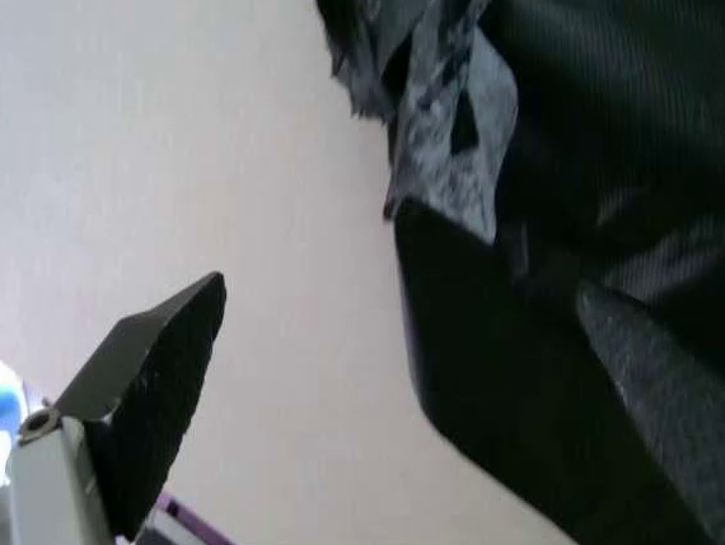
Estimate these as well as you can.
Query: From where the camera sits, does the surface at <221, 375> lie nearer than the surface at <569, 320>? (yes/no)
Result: No.
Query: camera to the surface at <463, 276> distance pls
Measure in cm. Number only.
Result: 19.2
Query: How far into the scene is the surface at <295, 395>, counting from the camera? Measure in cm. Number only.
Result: 36.4
